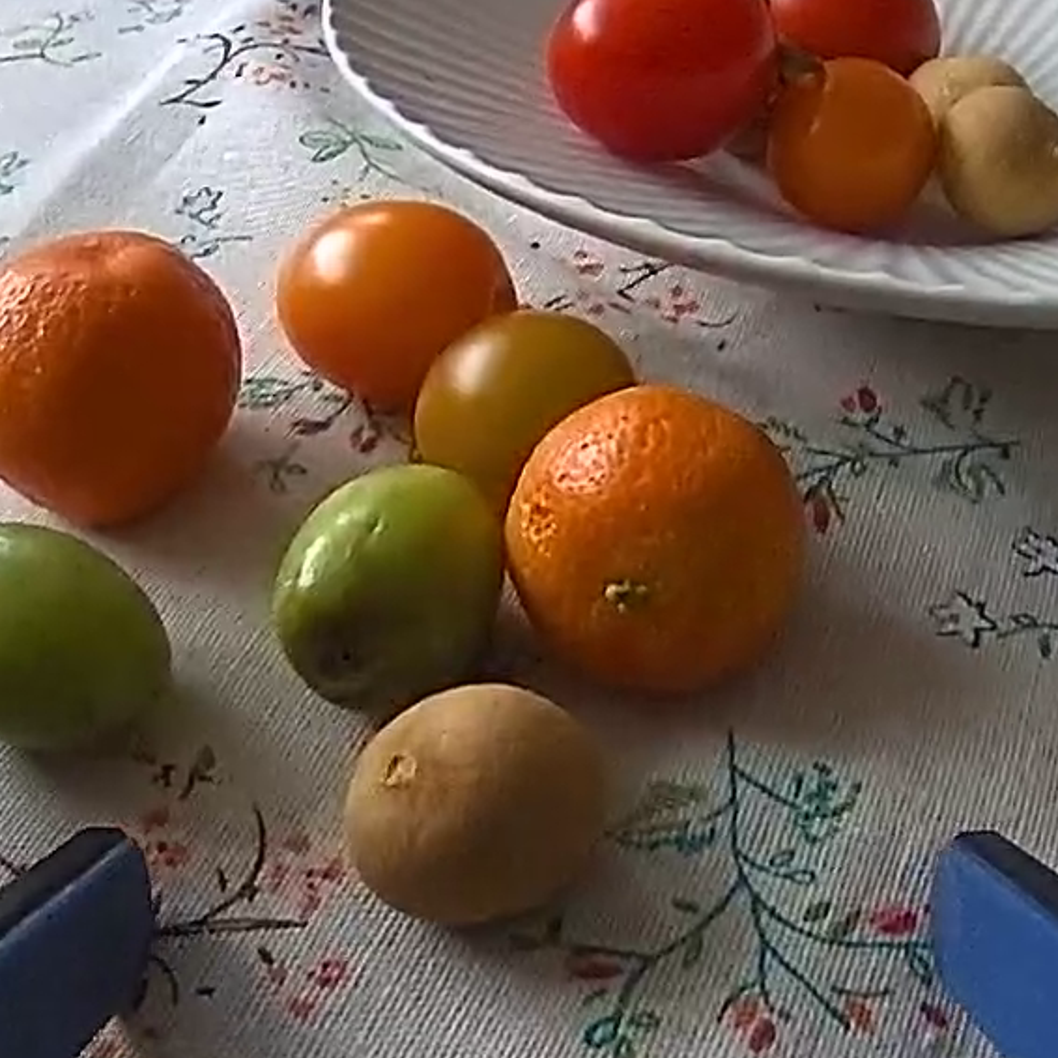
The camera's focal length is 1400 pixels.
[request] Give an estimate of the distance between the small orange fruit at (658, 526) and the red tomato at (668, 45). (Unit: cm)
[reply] Roughly 10 cm.
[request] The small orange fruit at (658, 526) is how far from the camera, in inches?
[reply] It's about 6 in away.
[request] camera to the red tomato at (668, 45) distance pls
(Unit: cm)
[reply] About 22 cm.
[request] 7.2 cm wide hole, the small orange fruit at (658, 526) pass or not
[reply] yep
